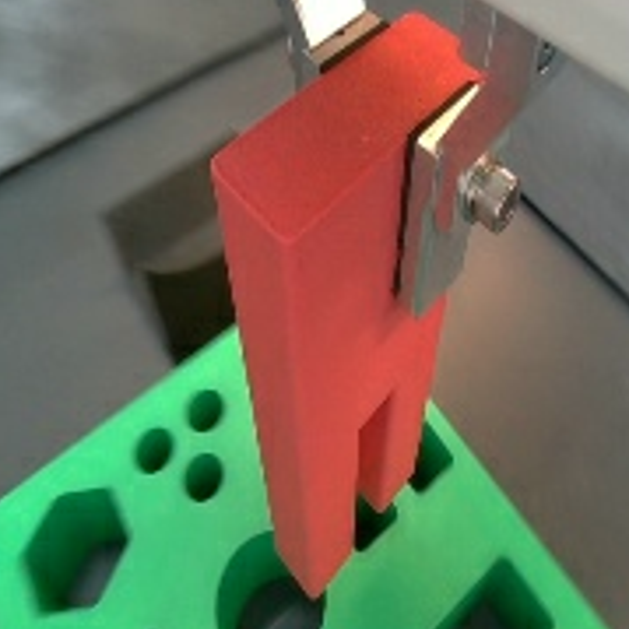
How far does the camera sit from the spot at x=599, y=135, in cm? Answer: 41.6 cm
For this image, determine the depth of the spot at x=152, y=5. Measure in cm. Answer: 53.6 cm
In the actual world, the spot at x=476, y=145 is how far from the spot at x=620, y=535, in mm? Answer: 277 mm
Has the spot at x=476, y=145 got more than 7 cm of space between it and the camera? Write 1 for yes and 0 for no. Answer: 1
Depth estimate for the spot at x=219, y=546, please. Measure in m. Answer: 0.274 m
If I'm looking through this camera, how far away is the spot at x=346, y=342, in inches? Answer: 5.8 in
